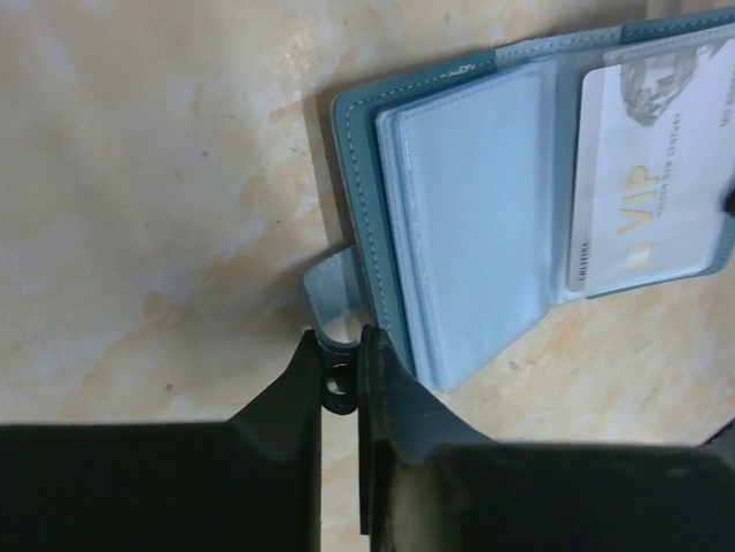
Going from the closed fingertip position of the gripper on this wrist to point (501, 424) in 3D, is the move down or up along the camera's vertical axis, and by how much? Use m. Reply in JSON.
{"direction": "down", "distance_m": 0.048}

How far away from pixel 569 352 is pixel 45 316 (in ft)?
0.680

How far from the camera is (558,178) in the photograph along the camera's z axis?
16.8cm

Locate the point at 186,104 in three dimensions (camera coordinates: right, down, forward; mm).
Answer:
(-42, -40, 113)

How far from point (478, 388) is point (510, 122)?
0.358 feet

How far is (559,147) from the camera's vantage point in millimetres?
163

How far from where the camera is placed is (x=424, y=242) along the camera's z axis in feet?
0.478

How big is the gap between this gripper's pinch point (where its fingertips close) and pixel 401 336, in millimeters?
19

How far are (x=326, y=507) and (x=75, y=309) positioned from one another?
0.120 metres

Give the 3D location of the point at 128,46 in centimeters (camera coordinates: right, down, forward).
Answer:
(-5.1, -4.9, 10.3)

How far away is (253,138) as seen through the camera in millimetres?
124

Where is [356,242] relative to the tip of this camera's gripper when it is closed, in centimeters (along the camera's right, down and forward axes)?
(0.2, -3.0, 0.1)

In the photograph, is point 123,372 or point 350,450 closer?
point 123,372

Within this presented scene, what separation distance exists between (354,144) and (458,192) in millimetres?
36

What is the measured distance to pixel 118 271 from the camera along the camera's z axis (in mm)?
119

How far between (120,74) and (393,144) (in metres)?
0.066

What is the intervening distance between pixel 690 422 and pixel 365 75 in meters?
0.334

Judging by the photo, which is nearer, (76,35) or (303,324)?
(76,35)

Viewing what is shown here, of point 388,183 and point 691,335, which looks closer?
point 388,183

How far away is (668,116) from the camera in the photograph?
0.160m

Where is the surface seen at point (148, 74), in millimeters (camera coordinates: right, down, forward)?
(-48, -44, 107)

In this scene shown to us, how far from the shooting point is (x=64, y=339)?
0.387 ft

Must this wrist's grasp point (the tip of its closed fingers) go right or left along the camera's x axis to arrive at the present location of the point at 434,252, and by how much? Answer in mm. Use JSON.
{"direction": "right", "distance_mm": 25}

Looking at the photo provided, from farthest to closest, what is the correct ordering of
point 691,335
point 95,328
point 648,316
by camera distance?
point 691,335 > point 648,316 > point 95,328

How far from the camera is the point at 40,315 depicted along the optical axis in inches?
4.46

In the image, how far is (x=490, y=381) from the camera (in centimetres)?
21.0

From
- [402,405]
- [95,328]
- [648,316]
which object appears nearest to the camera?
[402,405]
